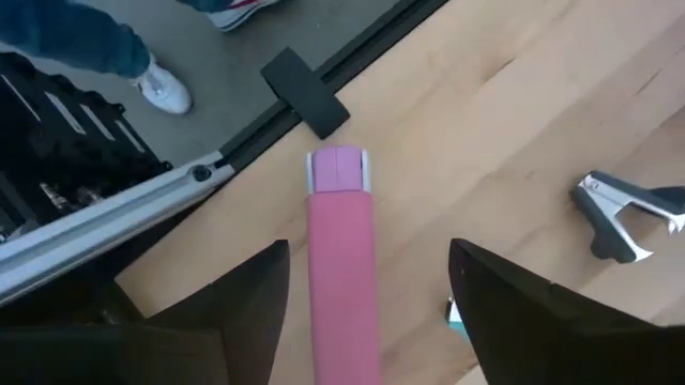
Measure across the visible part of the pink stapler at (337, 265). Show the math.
True span ≈ 3.5 cm
Edges: (309, 267), (375, 264)
Span in pixels = √((375 - 309)² + (267 - 264)²) = 66 px
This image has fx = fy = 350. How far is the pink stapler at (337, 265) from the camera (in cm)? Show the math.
Distance = focal length · true span / span in pixels = 350 · 3.5 / 66 = 18.6 cm
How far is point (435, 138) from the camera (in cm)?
23.8
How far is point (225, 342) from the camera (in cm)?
5.8
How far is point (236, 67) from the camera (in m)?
0.83
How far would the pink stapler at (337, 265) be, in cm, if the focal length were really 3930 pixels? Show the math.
Distance = focal length · true span / span in pixels = 3930 · 3.5 / 66 = 208.4 cm
